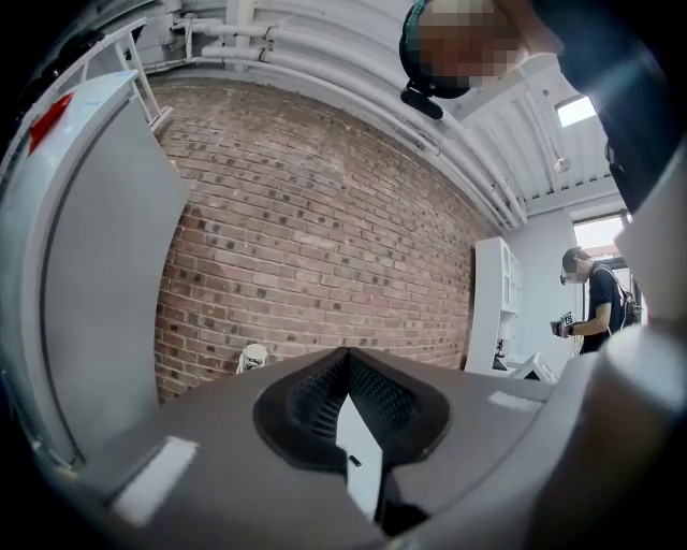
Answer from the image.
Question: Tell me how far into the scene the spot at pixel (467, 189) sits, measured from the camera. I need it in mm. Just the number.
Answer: 1418

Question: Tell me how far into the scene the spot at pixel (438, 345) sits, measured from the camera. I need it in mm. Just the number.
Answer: 1044

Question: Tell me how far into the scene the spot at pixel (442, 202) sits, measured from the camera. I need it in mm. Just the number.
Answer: 1203

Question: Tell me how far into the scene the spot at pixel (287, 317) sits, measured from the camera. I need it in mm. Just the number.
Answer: 668

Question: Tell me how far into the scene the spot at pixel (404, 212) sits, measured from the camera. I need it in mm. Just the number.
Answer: 989

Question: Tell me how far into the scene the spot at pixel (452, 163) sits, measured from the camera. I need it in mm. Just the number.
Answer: 1119

